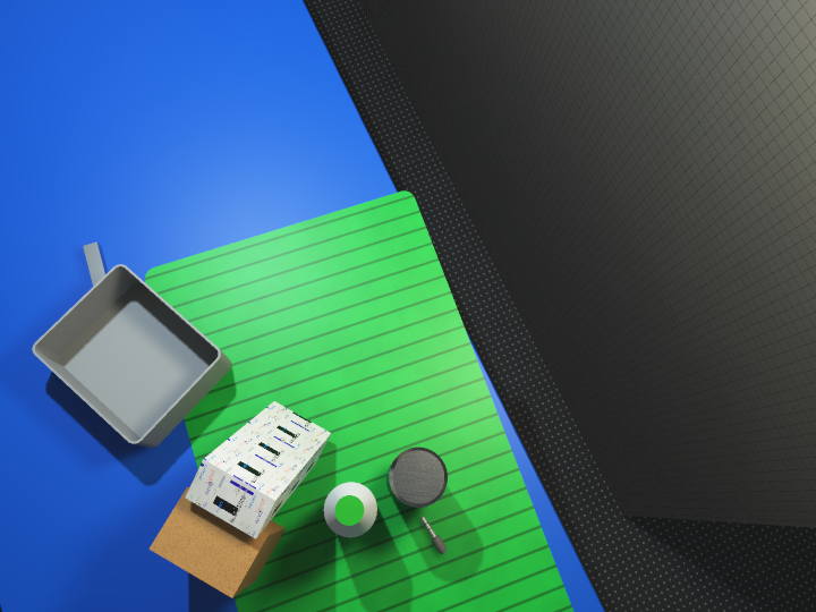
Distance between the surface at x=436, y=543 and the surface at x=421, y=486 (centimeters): 13
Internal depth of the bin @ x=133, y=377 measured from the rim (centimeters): 7
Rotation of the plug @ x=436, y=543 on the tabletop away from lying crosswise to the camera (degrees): 57
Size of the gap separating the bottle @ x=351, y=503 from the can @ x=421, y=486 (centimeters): 2
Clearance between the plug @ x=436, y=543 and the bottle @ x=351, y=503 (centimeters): 6
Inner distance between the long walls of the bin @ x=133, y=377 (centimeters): 14
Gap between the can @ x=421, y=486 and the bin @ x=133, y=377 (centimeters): 24
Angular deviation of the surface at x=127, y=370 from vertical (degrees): 90
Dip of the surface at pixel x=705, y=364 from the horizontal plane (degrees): 90
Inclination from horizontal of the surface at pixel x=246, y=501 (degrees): 27
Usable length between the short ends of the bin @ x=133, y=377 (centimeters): 17
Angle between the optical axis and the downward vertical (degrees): 15
